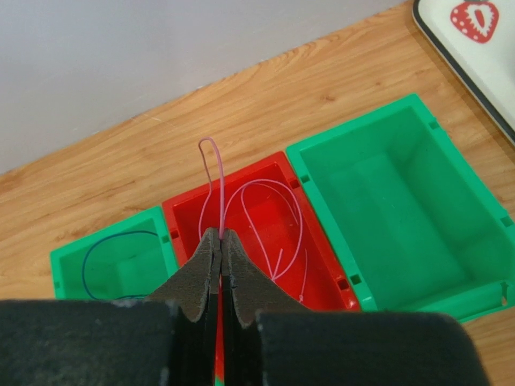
**What's the end-to-end length of the green plastic bin at [426, 237]? (Unit: m) Just the number.**
0.181

**Does the green plastic bin at [426, 237] have a width larger than 0.24 m? Reply YES or NO.**
NO

**Depth estimate for the red plastic bin at [281, 224], please. (Unit: m) Just the number.**
0.361

